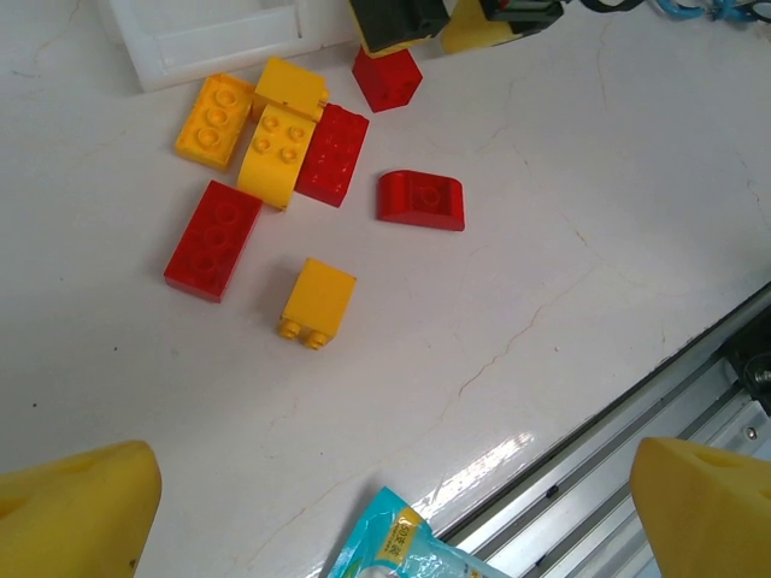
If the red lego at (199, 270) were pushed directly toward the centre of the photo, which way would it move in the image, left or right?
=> right
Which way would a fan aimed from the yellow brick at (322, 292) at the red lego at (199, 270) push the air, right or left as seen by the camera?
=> left
